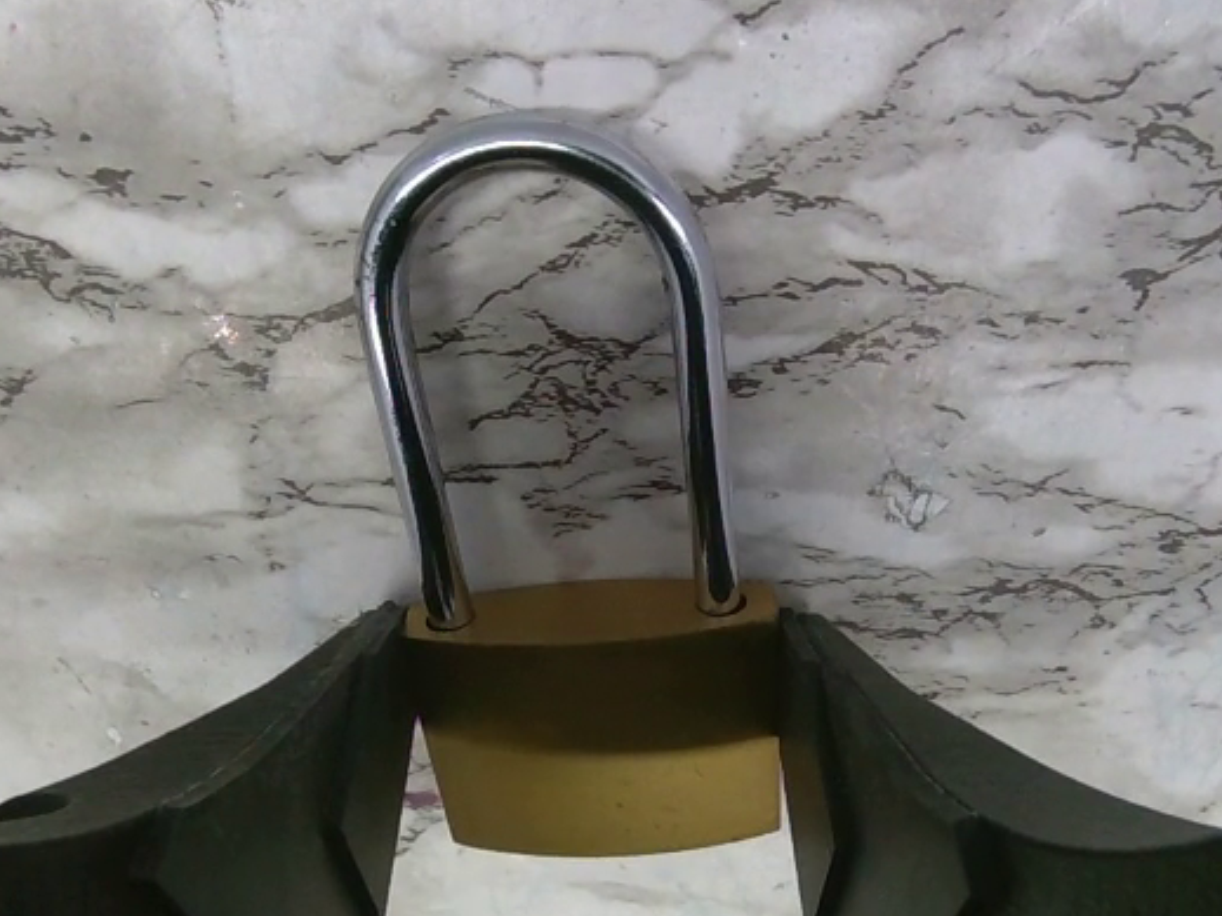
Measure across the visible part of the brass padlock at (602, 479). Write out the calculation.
Actual span ~ 4.5 cm
Endpoints: (403, 508), (720, 463)
Span in the image = sqrt((720 - 403)**2 + (508 - 463)**2) = 320 px
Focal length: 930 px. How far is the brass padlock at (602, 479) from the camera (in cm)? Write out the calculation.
Distance = focal length * actual span / span in the image = 930 * 4.5 / 320 = 13.1 cm
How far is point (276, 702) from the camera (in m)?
0.10
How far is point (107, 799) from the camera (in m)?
0.07
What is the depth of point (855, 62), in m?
0.11
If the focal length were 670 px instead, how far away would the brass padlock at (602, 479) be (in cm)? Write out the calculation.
Distance = focal length * actual span / span in the image = 670 * 4.5 / 320 = 9.4 cm
